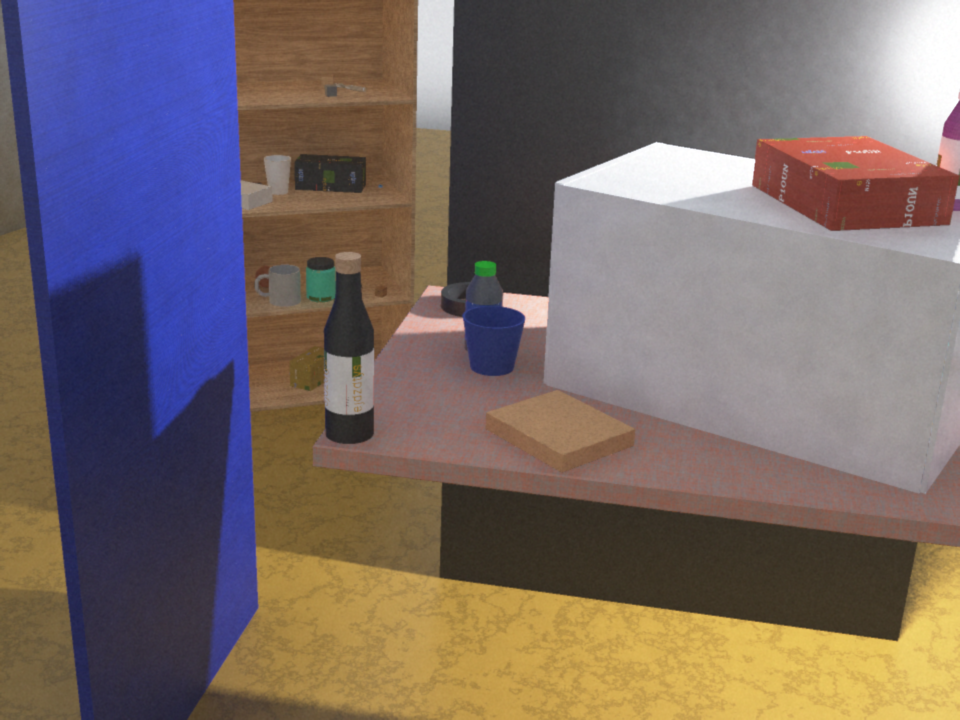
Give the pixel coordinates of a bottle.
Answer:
[349, 358]

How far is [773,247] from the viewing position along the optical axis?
1.463m

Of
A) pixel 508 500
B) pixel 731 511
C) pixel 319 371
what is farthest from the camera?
pixel 319 371

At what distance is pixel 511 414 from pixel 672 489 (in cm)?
23.1

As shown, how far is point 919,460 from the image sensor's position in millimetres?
1445

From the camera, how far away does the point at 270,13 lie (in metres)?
3.113

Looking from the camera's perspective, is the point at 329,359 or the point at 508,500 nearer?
the point at 329,359

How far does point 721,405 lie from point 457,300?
521mm

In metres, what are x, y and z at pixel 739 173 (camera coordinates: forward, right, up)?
(1.682, 0.349, 0.251)

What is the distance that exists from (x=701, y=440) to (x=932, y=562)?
130.6cm

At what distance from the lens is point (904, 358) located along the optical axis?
1417 millimetres

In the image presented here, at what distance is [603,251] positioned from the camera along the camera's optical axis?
1592 mm

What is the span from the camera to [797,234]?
4.730 ft

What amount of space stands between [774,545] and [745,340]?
0.932 meters

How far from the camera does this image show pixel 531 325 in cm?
191.3

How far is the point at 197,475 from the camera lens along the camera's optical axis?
2.024 m

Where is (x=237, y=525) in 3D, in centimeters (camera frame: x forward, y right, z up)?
(223.5, -43.4, -29.6)

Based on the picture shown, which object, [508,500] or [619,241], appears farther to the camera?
[508,500]
